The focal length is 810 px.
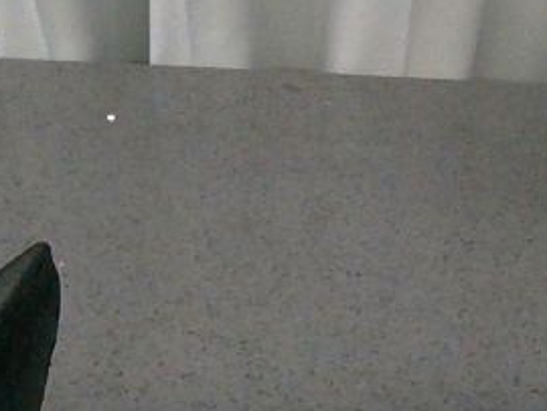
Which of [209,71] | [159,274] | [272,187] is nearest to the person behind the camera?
[159,274]

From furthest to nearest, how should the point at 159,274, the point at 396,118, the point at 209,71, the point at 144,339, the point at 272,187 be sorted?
the point at 209,71 → the point at 396,118 → the point at 272,187 → the point at 159,274 → the point at 144,339

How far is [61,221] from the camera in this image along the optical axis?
1.722ft

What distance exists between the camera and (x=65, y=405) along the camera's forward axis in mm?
415

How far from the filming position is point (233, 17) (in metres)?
0.656

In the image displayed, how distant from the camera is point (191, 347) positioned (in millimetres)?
444

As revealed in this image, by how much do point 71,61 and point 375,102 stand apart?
0.266 m

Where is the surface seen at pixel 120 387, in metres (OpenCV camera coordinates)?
(-0.076, 0.090, 0.424)

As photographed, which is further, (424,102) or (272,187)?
(424,102)

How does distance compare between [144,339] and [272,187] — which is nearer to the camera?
[144,339]

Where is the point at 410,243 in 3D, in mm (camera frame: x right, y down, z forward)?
(85, 23, 505)

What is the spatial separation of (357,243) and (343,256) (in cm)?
1.4

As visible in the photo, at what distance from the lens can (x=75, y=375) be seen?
0.430 metres

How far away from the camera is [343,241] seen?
508 millimetres

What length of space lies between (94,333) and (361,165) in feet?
0.726

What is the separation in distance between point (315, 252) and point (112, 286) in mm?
121

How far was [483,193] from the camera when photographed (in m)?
0.545

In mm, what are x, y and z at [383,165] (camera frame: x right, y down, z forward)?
(79, -29, 572)

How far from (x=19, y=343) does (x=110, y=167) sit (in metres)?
0.492

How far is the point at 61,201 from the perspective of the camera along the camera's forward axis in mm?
542

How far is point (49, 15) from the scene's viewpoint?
66.2cm

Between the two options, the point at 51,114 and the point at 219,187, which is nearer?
the point at 219,187

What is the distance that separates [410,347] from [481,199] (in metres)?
0.142
